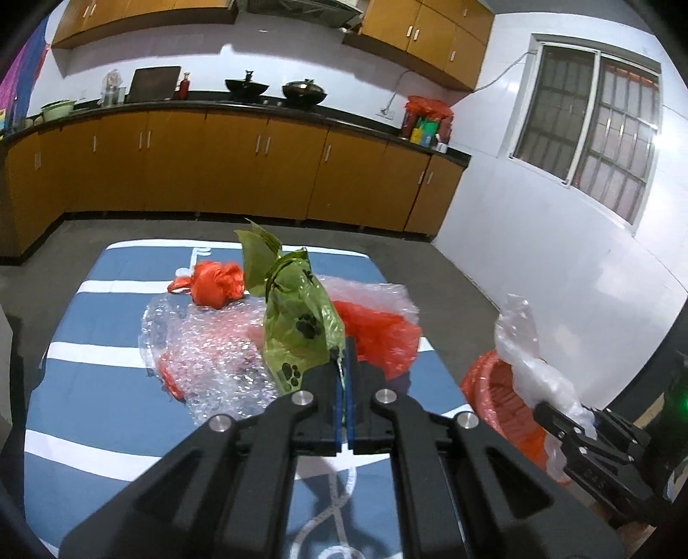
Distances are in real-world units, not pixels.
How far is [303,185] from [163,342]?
1.525m

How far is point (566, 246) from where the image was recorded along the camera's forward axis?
1106 millimetres

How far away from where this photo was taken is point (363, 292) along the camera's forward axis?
0.243 m

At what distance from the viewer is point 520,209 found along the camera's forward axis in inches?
55.29

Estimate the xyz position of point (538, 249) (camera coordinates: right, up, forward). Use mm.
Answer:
(1198, 195, 1294)

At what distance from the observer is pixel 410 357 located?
261 millimetres

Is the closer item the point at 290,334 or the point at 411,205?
the point at 290,334

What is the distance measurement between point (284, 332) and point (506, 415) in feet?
1.840

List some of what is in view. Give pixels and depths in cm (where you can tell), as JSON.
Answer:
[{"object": "orange-red plastic wad", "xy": [217, 284], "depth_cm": 31.1}, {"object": "red-lined basket", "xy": [486, 379], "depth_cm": 34.1}, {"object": "clear crumpled plastic bag", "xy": [525, 344]}]

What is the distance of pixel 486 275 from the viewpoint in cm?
169.2

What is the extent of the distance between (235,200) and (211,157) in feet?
1.055

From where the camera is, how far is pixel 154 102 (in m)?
0.937

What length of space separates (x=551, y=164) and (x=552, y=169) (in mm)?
48

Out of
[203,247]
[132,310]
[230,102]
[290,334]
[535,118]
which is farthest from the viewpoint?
[535,118]

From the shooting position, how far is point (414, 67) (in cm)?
160.1

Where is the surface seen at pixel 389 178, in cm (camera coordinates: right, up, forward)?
(32.0, 72.0, 172.9)

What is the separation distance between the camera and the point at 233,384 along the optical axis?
0.207 m

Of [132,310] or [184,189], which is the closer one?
[132,310]
